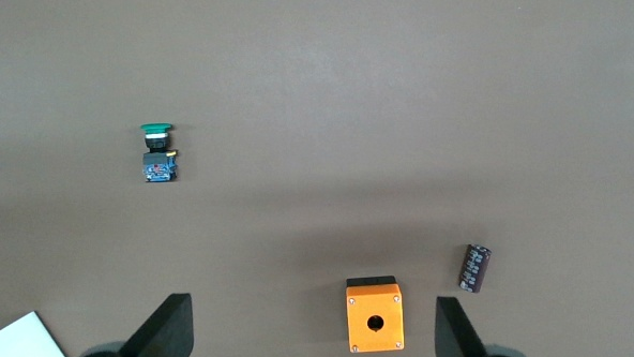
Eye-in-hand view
Please report the left/right offset of the orange box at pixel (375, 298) from the gripper. (in inches)
=> right by 2.1in
If the end effector travels 7in straight along where it's pointed, does it stop short of the orange box? (yes/no)
=> yes
